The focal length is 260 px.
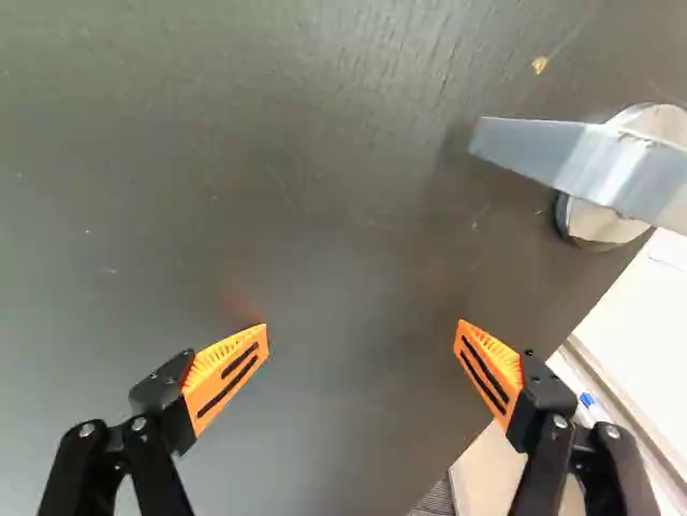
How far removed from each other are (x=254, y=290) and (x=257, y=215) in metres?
0.049

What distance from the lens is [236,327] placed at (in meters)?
0.174

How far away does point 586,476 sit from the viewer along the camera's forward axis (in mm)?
102

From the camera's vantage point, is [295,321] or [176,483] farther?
[295,321]

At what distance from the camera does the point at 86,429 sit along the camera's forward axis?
0.315 ft

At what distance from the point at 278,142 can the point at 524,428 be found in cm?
17.4

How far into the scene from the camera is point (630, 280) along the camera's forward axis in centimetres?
49.8

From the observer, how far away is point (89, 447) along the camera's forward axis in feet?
0.289

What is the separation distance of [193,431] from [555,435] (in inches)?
5.92

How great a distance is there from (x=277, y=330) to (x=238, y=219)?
0.079 m

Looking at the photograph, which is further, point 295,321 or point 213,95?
point 295,321

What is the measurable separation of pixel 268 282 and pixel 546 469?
0.153m

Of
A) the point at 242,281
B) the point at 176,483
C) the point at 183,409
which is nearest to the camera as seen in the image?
the point at 176,483

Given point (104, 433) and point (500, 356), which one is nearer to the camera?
point (104, 433)

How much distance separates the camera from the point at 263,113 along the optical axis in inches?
4.74

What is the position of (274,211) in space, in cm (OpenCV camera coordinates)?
(-4.3, -3.2, 14.1)

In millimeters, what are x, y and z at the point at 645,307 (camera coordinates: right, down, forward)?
(544, 71, 462)

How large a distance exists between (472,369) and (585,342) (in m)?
0.594

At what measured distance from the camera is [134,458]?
8.6 cm

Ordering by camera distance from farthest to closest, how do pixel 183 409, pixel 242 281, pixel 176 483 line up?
pixel 242 281, pixel 183 409, pixel 176 483

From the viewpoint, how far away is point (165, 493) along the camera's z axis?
0.079 meters

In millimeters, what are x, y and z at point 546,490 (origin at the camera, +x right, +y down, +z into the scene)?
(62, 71, 80)

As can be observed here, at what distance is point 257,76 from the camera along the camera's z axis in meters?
0.113
